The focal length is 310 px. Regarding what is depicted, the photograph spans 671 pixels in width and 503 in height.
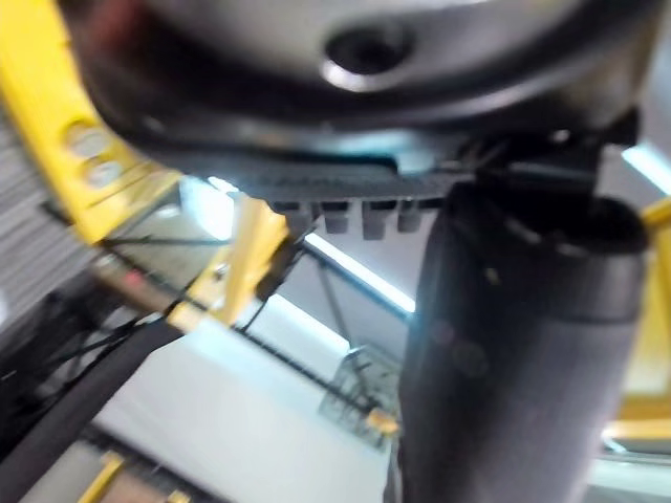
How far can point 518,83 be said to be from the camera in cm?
4.1

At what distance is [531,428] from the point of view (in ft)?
0.172

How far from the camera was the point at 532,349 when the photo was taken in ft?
0.160

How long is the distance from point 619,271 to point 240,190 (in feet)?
0.215

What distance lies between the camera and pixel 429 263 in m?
0.064

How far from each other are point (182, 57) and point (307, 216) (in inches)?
2.28

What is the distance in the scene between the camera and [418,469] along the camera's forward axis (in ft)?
0.224

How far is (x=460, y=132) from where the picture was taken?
4.5 cm

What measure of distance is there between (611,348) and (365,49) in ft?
0.180

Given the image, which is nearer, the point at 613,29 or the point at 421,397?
the point at 613,29

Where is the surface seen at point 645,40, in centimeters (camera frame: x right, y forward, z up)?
(3.7, 3.8, 2.8)

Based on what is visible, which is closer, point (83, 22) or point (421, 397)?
point (83, 22)

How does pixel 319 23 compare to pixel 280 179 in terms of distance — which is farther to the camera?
pixel 280 179

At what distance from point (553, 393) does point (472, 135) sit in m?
0.042

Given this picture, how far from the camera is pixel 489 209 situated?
50 millimetres

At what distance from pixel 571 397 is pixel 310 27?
6.5cm

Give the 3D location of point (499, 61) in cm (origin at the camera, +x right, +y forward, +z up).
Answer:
(1.9, 4.0, 2.6)

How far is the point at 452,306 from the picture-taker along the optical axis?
0.056 meters

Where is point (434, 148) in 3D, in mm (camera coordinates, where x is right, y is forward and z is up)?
(13, 48, 18)

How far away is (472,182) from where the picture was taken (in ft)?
0.174

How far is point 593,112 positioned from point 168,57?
59 millimetres
